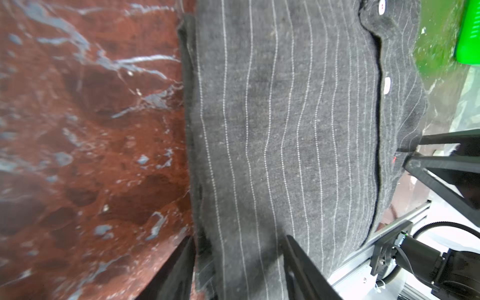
The sideways correction needed to align the end effector with the white button seen at (387, 84) is 12.4 centimeters to the right.
Along where the gripper points, the separation between its tips and the grey shirt seen at (302, 134) is 2.9 centimeters.
The along-axis distance from the fingertips to the white button seen at (387, 84) works out to 8.3 centimeters.
Relative to where the jaws point in the wrist view, the grey shirt seen at (302, 134) is 5.1 centimeters up.
On the wrist cam picture, the white button seen at (387, 84) is away from where the fingers aim, vertically, by 7.0 centimeters up.
